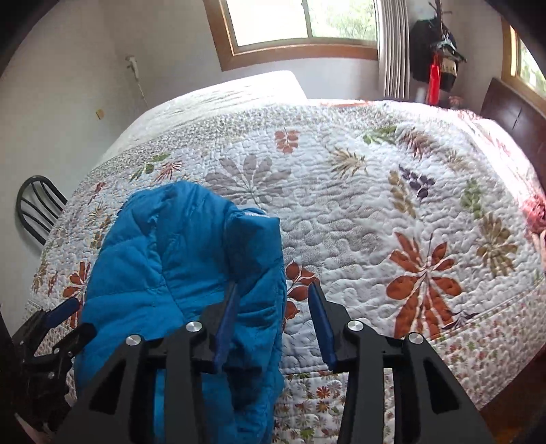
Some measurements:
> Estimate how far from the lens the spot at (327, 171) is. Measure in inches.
13 inches.
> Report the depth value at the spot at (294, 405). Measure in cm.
15 centimetres.
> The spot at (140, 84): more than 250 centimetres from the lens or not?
No.
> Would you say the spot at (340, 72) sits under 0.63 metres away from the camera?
No.
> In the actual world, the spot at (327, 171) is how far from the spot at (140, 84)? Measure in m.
2.10 metres.
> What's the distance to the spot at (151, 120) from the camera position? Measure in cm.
82 centimetres.
